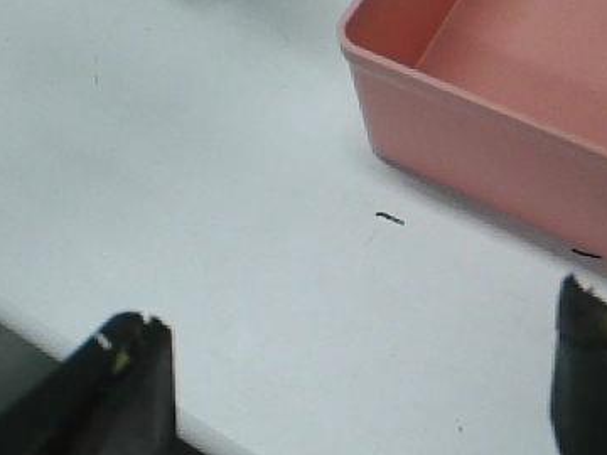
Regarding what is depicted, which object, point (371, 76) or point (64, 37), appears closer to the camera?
point (371, 76)

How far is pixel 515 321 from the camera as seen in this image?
39.7 cm

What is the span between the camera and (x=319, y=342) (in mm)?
402

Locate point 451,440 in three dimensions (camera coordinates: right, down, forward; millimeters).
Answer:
(65, 93, 377)

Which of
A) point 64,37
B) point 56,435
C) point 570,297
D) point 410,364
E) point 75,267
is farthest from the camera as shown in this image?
point 64,37

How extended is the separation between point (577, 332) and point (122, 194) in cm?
36.9

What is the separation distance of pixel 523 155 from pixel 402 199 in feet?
0.300

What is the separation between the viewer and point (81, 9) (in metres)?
0.505

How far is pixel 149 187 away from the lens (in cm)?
44.7

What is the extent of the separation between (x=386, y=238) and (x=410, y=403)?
0.269 feet

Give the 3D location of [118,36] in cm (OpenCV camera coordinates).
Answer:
(-11.0, -11.4, 49.3)

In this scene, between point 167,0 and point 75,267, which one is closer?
point 75,267

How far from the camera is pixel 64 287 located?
42.8 centimetres

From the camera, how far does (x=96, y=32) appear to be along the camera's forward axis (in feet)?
1.625

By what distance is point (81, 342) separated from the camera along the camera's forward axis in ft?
1.356

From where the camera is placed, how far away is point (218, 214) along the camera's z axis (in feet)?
1.432

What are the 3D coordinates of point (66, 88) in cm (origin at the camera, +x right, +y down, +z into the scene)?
(-13.6, -8.0, 48.0)

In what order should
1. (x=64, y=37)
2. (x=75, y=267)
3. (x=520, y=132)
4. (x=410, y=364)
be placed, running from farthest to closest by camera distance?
(x=64, y=37), (x=75, y=267), (x=410, y=364), (x=520, y=132)

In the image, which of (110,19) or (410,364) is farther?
(110,19)

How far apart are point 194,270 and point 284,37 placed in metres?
0.151

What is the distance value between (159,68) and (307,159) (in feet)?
0.356

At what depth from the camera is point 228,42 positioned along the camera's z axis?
48.4cm

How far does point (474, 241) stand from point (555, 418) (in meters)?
0.304
